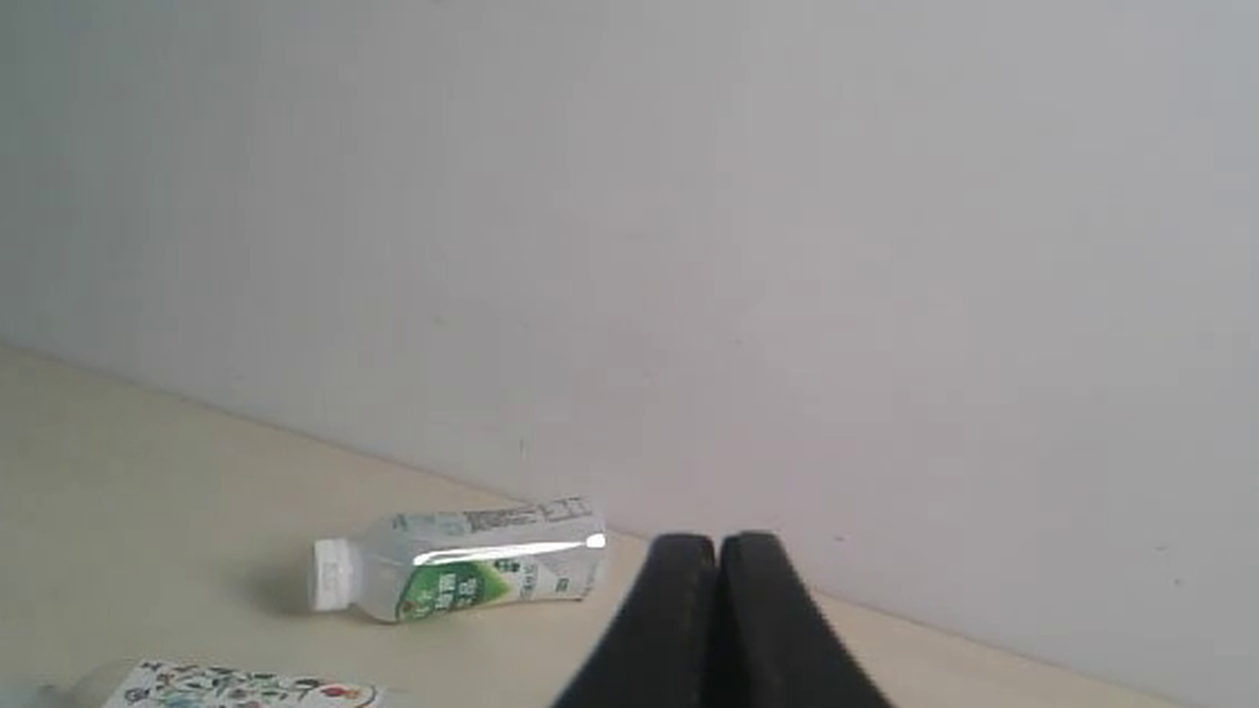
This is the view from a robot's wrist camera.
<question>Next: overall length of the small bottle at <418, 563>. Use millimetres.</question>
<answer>175 mm</answer>
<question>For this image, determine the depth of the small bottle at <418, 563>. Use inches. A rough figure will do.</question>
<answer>25 in</answer>
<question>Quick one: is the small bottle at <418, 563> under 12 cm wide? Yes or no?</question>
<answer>yes</answer>
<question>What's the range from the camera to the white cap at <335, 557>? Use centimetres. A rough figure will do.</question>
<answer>63 cm</answer>
